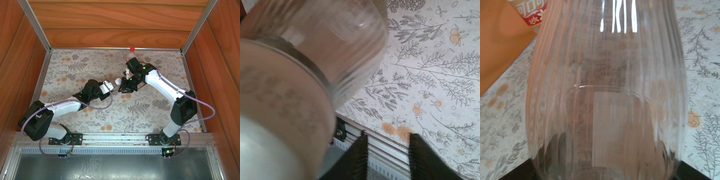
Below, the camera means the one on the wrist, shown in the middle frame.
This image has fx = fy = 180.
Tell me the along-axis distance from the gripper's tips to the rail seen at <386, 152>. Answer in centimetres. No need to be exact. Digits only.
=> 21
